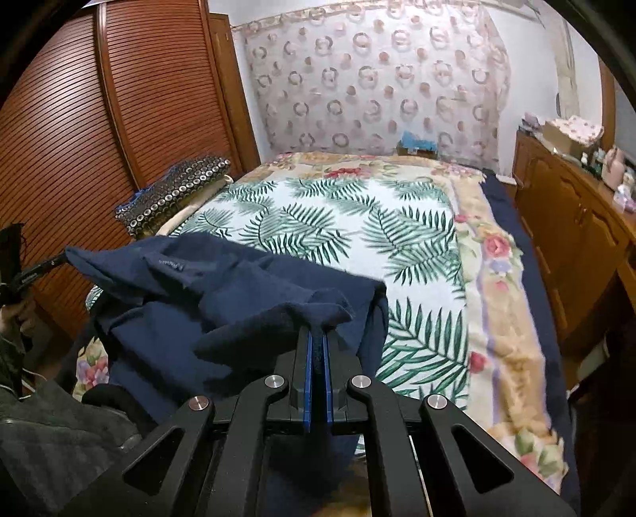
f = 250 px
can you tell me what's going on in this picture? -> a gripper is holding a dark navy piece of clothing over a bed with floral and leaf-print covers, in a bedroom with wooden furniture and a patterned curtain.
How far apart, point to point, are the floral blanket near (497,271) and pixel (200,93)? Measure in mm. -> 1565 millimetres
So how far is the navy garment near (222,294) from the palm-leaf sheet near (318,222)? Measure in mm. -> 249 millimetres
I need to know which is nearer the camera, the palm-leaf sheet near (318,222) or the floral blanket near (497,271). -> The palm-leaf sheet
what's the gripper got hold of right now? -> a navy garment
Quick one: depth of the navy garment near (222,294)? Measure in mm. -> 161 millimetres
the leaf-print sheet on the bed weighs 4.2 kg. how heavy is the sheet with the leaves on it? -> the leaf-print sheet weighs 4.2 kg.
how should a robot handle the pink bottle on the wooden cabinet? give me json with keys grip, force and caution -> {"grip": "around the body, keeping it upright", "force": "gentle but firm", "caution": "avoid knocking over the items next to it"}
